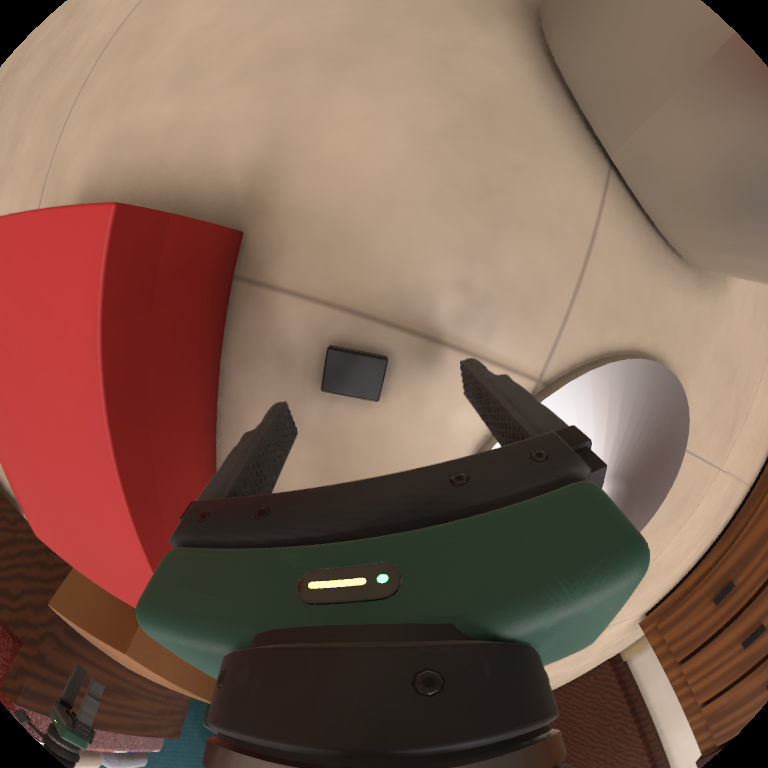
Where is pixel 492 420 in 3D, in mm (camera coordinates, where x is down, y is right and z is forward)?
(17, 51, 134)

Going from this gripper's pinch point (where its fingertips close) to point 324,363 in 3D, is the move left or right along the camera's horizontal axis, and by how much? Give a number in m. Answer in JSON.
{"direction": "left", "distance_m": 0.039}

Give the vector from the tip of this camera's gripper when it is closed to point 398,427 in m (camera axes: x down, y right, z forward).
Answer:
(0.026, 0.017, 0.058)

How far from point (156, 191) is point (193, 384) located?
17.4 cm

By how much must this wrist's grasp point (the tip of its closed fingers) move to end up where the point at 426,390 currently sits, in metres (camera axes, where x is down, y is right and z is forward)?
(-0.004, 0.039, 0.047)

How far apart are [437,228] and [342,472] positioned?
0.702ft

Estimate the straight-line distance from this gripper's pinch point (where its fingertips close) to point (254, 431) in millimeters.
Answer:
76

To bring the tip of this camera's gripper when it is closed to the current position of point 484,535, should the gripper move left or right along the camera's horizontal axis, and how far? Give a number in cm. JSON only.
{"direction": "right", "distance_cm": 2.4}

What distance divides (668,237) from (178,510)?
495 mm

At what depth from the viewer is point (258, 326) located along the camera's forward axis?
0.692 feet

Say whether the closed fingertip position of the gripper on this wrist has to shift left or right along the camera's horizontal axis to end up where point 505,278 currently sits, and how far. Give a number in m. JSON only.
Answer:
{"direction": "right", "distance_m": 0.097}

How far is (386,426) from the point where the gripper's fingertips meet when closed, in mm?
63

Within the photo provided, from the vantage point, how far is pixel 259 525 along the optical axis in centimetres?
6.4

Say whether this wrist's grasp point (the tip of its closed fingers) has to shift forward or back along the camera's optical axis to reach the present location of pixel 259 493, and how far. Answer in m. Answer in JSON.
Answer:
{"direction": "back", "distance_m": 0.064}

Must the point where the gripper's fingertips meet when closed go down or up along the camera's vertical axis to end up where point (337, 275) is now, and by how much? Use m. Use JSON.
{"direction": "up", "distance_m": 0.086}

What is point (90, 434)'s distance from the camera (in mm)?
96

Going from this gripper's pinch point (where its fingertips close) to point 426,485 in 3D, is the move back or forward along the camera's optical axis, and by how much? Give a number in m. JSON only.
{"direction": "back", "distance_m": 0.118}

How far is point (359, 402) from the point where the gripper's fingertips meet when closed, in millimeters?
52

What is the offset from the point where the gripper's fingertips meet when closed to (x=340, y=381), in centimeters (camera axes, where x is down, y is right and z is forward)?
(-1.1, -2.6, 3.2)

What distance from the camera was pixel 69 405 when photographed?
0.091 meters
